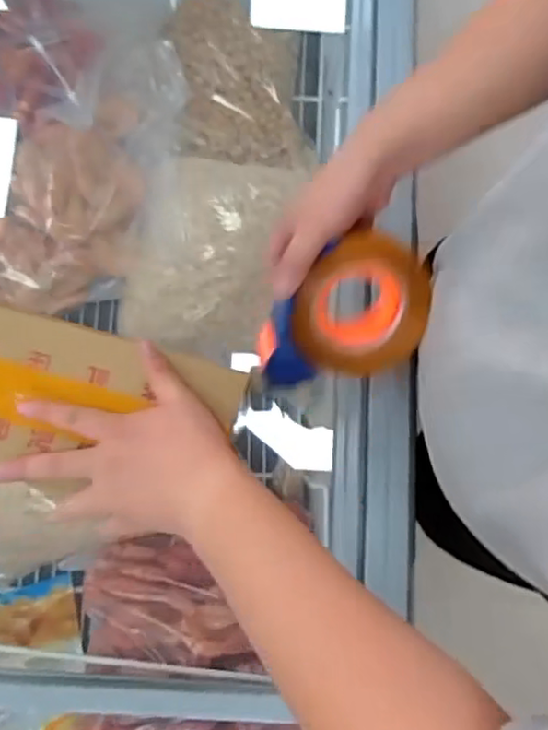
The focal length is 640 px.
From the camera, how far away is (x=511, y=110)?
1.491 ft

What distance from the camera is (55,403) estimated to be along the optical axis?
504 millimetres

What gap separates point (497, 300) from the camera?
36.2 cm

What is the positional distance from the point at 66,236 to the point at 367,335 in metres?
0.425

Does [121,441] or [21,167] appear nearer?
[121,441]

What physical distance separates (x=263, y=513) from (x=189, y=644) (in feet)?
1.352

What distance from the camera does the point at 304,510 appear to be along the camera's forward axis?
2.937ft

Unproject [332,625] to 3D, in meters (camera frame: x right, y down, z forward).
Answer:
(0.032, 0.143, 0.380)

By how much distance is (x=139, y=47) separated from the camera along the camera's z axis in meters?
0.830

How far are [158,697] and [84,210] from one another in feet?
1.804

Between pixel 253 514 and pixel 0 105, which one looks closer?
pixel 253 514

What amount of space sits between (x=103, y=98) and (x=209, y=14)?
201 mm

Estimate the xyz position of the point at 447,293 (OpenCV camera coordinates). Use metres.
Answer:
(0.134, -0.057, 0.488)

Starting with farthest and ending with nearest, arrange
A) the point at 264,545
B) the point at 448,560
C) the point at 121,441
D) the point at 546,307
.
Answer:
the point at 448,560 → the point at 121,441 → the point at 264,545 → the point at 546,307

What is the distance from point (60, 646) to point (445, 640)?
0.495 metres

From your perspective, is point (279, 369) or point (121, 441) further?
point (279, 369)

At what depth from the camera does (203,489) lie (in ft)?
1.427

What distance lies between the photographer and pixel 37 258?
2.620 feet

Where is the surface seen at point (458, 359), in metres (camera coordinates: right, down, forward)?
(0.120, -0.006, 0.419)

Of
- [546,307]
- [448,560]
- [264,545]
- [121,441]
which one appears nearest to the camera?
[546,307]

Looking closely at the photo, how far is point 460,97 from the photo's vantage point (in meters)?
0.449

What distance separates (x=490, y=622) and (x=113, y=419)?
628 millimetres

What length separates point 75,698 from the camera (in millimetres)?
663
